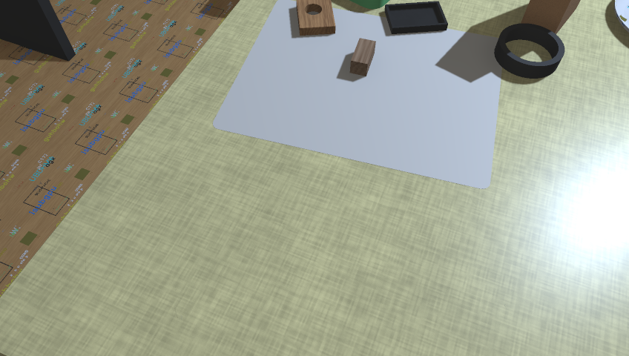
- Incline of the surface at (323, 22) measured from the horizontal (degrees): 1 degree
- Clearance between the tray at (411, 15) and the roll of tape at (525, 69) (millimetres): 78 mm
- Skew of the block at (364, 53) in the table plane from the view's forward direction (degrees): 17 degrees
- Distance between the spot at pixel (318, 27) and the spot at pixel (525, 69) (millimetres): 307 mm
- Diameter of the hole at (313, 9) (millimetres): 28 mm
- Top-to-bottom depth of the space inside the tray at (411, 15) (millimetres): 8 mm
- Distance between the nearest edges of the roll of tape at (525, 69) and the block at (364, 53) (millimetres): 180 mm
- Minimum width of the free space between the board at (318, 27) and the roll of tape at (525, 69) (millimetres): 241 mm
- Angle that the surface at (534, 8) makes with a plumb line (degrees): 0 degrees
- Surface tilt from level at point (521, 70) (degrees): 90 degrees
